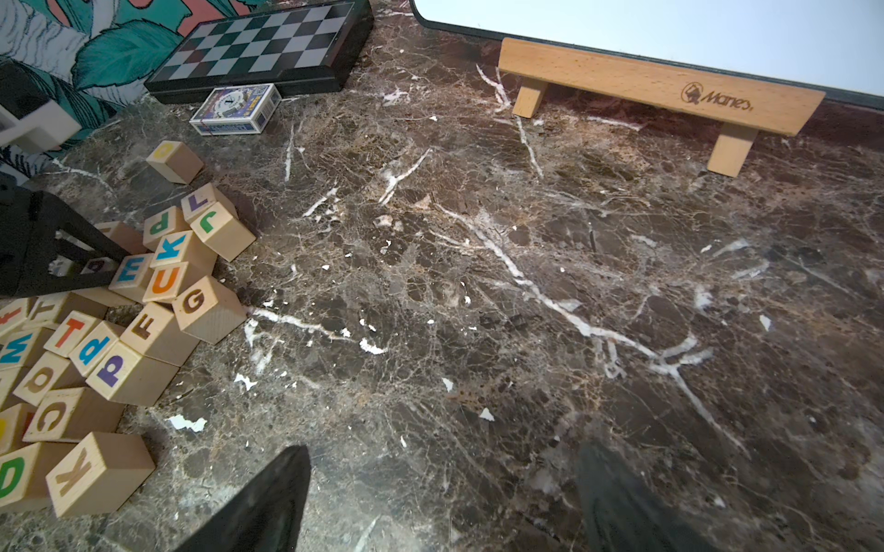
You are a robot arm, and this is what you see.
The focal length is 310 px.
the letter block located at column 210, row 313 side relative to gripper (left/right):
left
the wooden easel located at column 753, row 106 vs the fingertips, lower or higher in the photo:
higher
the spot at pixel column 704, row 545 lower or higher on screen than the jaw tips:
lower
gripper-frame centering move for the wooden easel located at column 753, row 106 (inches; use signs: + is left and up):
-7.4, 3.7
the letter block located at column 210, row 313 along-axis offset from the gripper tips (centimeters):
12.2
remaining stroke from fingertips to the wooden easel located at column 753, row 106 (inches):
5.9
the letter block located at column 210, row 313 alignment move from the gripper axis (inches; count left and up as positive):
6.4, -1.0
